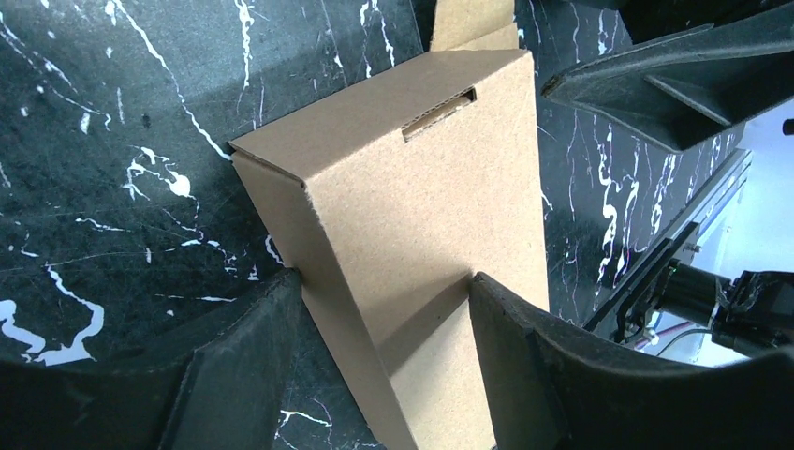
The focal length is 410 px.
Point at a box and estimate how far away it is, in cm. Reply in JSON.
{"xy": [389, 175], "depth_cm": 10.9}
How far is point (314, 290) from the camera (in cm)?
14.2
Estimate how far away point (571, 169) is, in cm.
27.9
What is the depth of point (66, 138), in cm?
10.4
